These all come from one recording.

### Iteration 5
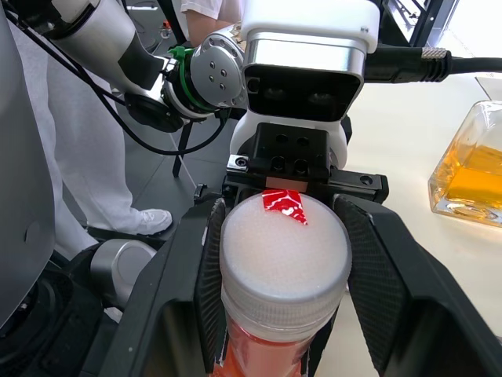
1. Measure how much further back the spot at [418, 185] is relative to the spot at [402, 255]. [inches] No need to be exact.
12 in
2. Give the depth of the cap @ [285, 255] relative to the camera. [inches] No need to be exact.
3 in
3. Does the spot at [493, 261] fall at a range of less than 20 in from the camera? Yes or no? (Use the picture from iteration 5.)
yes

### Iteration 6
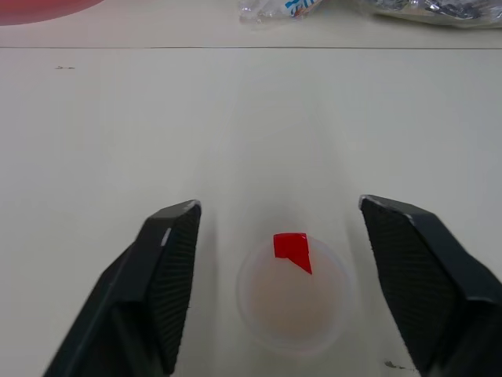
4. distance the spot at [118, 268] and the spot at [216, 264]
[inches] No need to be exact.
2 in
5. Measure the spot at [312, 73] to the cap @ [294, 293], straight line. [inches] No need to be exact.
6 in
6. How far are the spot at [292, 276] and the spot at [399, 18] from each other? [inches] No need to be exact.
9 in
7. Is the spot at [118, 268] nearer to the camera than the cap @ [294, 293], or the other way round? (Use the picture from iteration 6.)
the spot at [118, 268]
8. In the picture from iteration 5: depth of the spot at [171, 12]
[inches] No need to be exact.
36 in

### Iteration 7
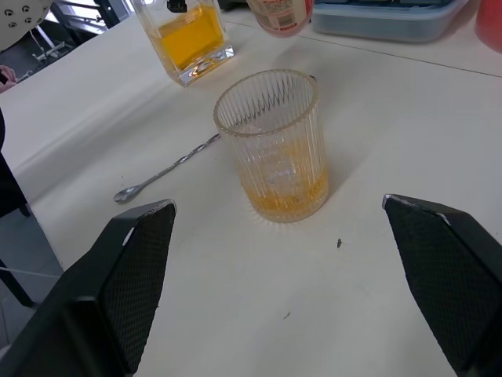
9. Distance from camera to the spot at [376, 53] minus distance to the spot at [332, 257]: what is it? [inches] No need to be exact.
5 in
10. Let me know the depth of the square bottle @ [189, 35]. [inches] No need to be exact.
15 in
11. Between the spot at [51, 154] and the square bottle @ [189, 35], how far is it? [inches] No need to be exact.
9 in

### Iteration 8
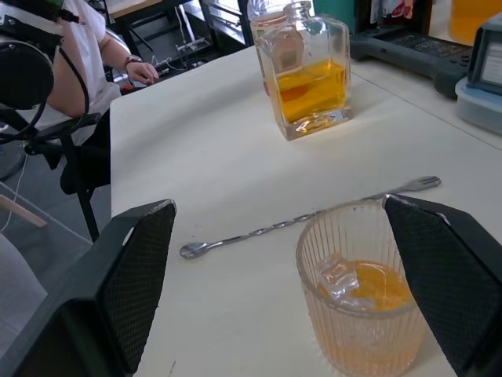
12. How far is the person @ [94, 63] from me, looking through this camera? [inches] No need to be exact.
38 in
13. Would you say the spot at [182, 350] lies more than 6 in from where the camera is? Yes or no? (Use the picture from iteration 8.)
yes
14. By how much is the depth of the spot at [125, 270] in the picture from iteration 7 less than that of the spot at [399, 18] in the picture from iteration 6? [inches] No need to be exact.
7 in
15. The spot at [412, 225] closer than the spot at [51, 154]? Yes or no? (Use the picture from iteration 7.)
yes
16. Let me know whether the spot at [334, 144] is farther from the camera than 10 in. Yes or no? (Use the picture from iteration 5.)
no
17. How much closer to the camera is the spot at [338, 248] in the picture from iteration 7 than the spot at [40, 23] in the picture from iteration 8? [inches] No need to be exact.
4 in
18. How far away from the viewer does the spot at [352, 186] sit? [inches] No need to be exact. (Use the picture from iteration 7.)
10 in
